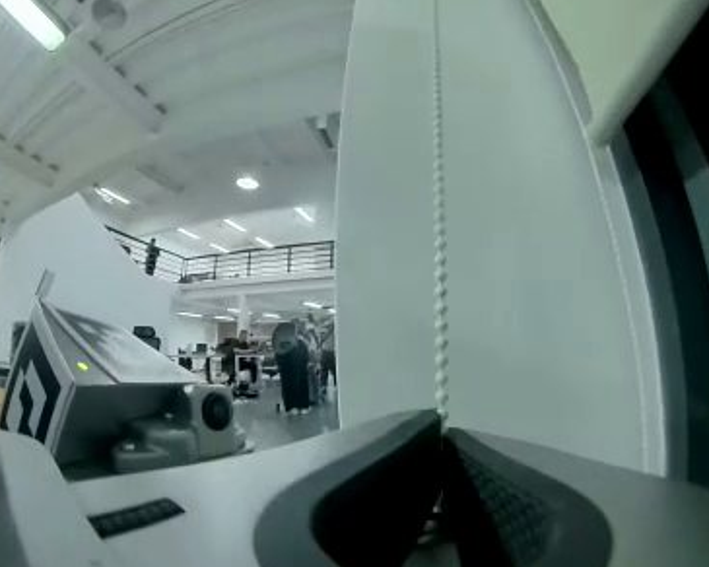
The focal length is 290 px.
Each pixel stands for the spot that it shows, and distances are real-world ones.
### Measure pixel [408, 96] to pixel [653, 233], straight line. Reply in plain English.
The distance is about 24.4 centimeters.

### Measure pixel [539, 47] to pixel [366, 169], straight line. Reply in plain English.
The distance is about 23.4 centimeters.

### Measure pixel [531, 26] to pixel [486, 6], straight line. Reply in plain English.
The distance is about 6.5 centimeters.

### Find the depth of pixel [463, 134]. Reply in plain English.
The depth is 22.4 centimeters.

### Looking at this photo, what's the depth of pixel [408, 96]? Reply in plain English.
Maybe 24.6 centimeters.

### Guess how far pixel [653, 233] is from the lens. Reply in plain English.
It's 14.1 centimeters away.

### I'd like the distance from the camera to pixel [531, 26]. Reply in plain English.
Around 22.4 centimeters.

